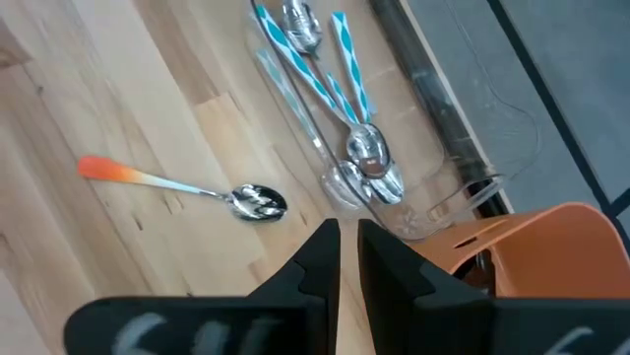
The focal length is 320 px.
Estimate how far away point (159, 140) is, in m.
0.27
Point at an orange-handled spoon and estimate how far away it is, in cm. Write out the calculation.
Position in the image: (181, 187)
Endpoints: (78, 171), (285, 209)
Apparent span = sqrt((285 - 78)^2 + (209 - 171)^2) = 210 px
True span: about 17.0 cm
Distance = focal length * true span / apparent span = 320 * 17.0 / 210 = 25.9 cm
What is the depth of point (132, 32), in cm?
27.7
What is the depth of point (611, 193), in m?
1.57
